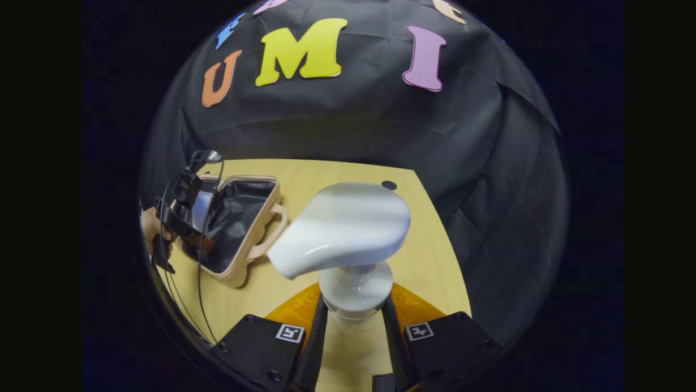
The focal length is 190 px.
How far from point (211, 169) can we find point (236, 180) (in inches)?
11.86

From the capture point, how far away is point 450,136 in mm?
673

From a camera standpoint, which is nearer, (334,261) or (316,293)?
(334,261)

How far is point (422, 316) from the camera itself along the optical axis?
0.076 meters

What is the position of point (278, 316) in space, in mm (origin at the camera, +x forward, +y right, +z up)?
(77, -40, -75)

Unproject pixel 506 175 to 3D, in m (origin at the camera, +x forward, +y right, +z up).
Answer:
(0.642, 0.751, 0.137)

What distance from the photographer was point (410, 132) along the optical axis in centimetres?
66.8

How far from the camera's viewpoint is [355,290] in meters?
0.098

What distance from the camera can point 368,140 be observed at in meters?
0.696

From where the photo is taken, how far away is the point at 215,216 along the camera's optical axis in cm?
40.9

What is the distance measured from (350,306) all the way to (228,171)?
2.484ft

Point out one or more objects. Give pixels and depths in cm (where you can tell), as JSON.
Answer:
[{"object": "wooden table", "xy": [432, 265], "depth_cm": 37.8}, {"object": "suitcase handle", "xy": [267, 234]}, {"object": "white pump bottle", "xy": [342, 228], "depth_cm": 6.6}]

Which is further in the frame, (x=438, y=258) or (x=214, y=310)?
(x=438, y=258)

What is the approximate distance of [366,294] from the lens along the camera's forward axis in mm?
97

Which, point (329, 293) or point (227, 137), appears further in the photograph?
point (227, 137)

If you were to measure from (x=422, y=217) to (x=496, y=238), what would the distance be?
593 mm

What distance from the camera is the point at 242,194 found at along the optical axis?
0.487 m

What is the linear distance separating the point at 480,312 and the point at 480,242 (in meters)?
0.529
